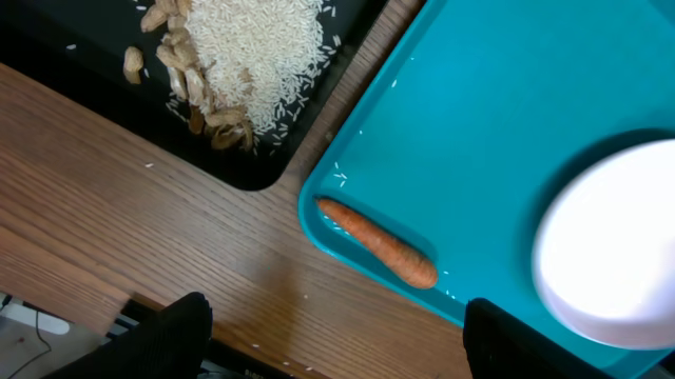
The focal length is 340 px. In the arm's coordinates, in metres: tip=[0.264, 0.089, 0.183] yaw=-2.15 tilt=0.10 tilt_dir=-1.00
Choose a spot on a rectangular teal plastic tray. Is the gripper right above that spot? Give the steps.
Rectangular teal plastic tray: pixel (519, 79)
Spot straight below the gripper: (329, 150)
Error right in the image ≈ 0.143 m
Error up in the image ≈ 0.054 m
Image right, in the arm's axes = (cos(yaw), sin(yaw)) = (cos(-2.15), sin(-2.15)) = (-0.547, -0.837)
Image up, in the arm's axes = (-sin(yaw), cos(yaw)) = (0.837, -0.547)
Move = error right * image right + error up * image up = 0.143 * (-0.547, -0.837) + 0.054 * (0.837, -0.547) = (-0.033, -0.149) m
Goal = tip + move = (0.264, 0.089) + (-0.033, -0.149) = (0.231, -0.060) m
Length of the move = sqrt((-0.033)^2 + (-0.149)^2) = 0.153 m
Lined up (within 0.02 m)? 0.153 >= 0.02, so no
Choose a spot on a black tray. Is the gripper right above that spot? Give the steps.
Black tray: pixel (45, 25)
Spot straight below the gripper: (329, 150)
Error right in the image ≈ -0.195 m
Error up in the image ≈ 0.085 m
Image right, in the arm's axes = (cos(yaw), sin(yaw)) = (cos(-2.15), sin(-2.15)) = (-0.547, -0.837)
Image up, in the arm's axes = (-sin(yaw), cos(yaw)) = (0.837, -0.547)
Move = error right * image right + error up * image up = -0.195 * (-0.547, -0.837) + 0.085 * (0.837, -0.547) = (0.178, 0.117) m
Goal = tip + move = (0.264, 0.089) + (0.178, 0.117) = (0.442, 0.206) m
Length of the move = sqrt(0.178^2 + 0.117^2) = 0.213 m
Lined up (within 0.02 m)? 0.213 >= 0.02, so no
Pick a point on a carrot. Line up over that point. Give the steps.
Carrot: pixel (402, 258)
Spot straight below the gripper: (329, 150)
Error right in the image ≈ 0.060 m
Error up in the image ≈ -0.091 m
Image right, in the arm's axes = (cos(yaw), sin(yaw)) = (cos(-2.15), sin(-2.15)) = (-0.547, -0.837)
Image up, in the arm's axes = (-sin(yaw), cos(yaw)) = (0.837, -0.547)
Move = error right * image right + error up * image up = 0.060 * (-0.547, -0.837) + (-0.091) * (0.837, -0.547) = (-0.109, 0.000) m
Goal = tip + move = (0.264, 0.089) + (-0.109, 0.000) = (0.155, 0.089) m
Length of the move = sqrt((-0.109)^2 + 0.000^2) = 0.109 m
Already lined up (within 0.02 m)? 0.109 >= 0.02, so no
